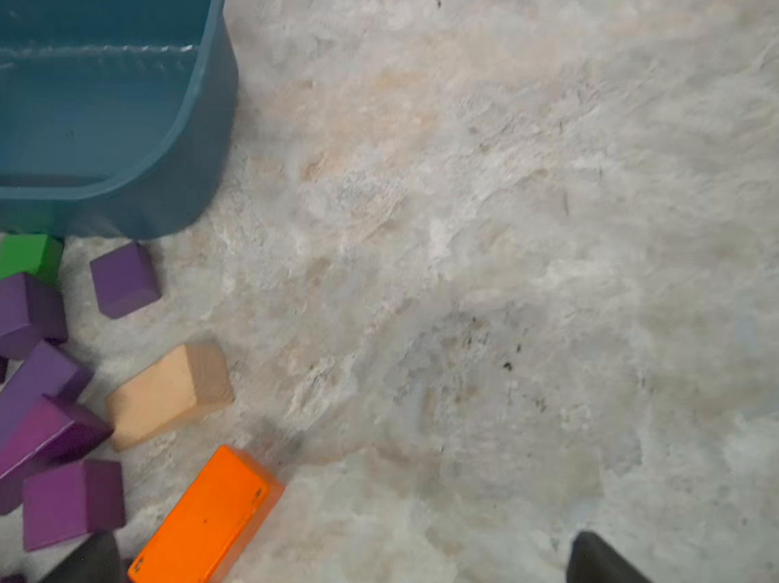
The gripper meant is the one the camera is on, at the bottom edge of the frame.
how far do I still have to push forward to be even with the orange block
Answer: around 7.6 centimetres
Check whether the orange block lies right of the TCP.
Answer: nope
